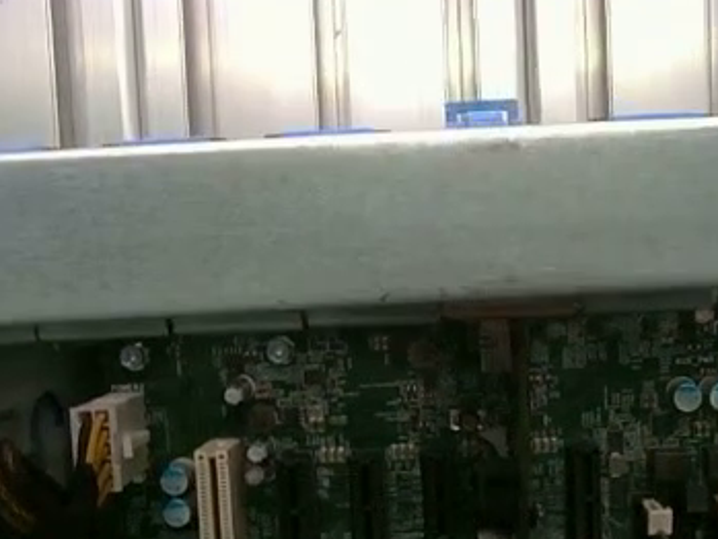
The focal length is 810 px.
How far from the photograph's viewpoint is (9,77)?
25.9cm

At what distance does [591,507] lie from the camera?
0.219m

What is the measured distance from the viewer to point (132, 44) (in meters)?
0.256

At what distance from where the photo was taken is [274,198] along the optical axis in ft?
0.263

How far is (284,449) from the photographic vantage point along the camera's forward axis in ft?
0.767

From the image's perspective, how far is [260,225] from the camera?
0.080m

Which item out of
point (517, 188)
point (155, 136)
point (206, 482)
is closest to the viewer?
point (517, 188)

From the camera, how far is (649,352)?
22.1 centimetres

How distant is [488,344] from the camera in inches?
8.89

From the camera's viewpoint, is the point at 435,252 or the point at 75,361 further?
the point at 75,361

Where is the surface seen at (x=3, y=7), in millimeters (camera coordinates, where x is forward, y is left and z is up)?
(260, 104, 77)

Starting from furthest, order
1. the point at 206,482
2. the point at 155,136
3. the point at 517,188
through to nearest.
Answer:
the point at 155,136 → the point at 206,482 → the point at 517,188

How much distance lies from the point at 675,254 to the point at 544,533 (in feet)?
0.553

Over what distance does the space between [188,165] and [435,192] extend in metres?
0.024

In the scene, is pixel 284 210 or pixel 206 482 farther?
pixel 206 482

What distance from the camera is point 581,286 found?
7.8cm

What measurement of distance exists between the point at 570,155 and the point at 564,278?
1.2 cm

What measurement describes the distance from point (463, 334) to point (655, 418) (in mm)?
60

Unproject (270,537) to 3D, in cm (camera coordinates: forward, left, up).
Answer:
(23.5, 2.5, -7.7)

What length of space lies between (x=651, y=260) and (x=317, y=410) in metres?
0.167

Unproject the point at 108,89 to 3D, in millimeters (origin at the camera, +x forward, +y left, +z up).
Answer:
(256, 74, 53)

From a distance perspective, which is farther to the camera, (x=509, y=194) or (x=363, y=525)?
(x=363, y=525)
